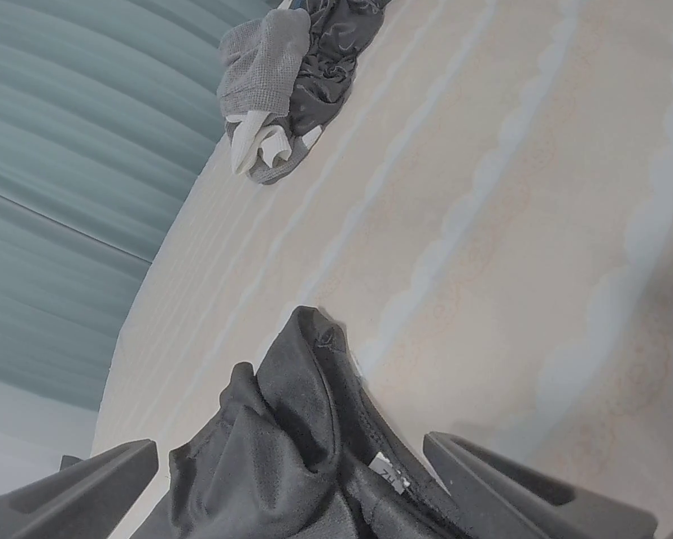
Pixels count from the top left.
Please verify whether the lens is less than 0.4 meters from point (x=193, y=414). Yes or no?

Yes

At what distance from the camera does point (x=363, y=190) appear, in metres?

0.207 meters

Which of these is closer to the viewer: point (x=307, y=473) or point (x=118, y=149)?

Point (x=307, y=473)

